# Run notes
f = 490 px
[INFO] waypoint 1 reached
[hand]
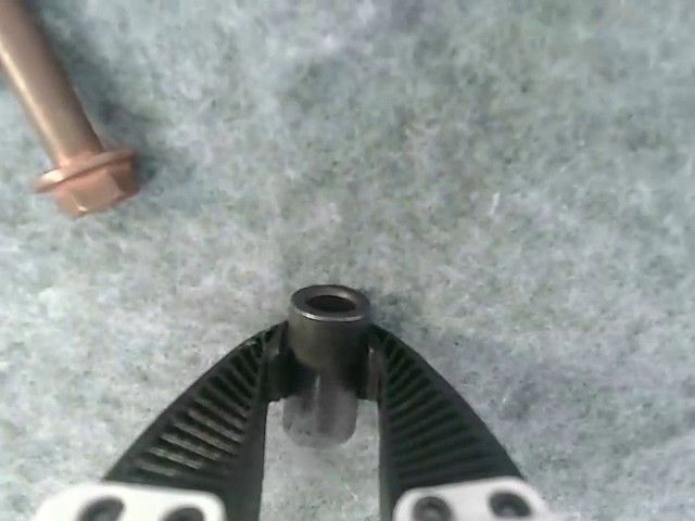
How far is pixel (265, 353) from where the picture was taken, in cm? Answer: 10.6
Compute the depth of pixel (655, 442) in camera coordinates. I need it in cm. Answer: 13.0
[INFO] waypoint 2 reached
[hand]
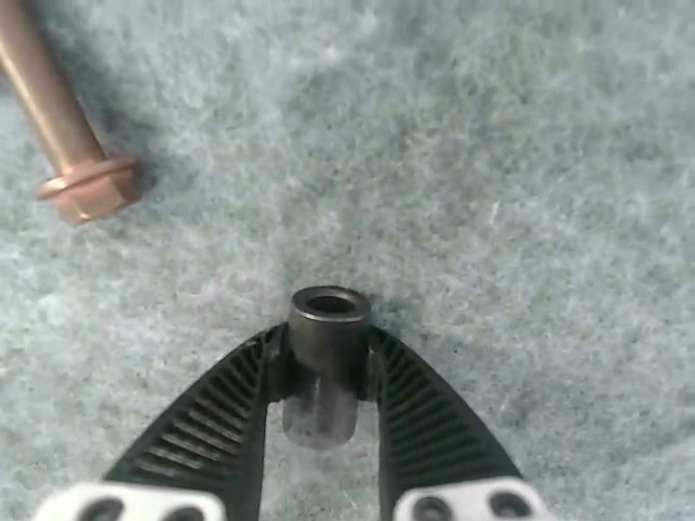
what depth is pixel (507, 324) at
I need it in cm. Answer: 11.8
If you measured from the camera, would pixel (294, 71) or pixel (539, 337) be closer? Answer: pixel (294, 71)
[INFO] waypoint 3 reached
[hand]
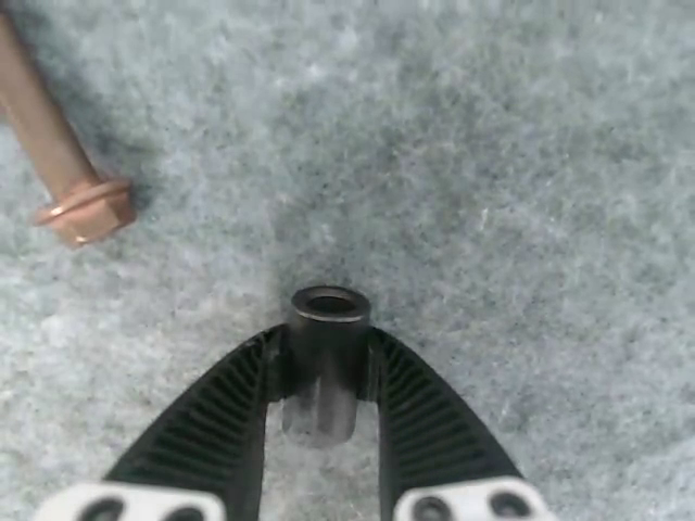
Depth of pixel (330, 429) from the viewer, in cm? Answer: 11.0
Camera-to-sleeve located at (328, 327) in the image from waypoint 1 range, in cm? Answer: 10.1
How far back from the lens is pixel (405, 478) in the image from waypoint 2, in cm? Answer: 8.1
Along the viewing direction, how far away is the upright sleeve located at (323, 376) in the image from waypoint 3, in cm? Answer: 10.5
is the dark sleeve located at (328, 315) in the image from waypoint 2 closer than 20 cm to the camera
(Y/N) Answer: Y
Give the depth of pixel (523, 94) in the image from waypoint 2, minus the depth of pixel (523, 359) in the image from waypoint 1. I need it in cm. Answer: -2.2
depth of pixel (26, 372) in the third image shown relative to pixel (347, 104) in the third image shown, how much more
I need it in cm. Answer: 2.2
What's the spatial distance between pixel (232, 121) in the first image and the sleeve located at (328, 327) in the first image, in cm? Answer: 4.7
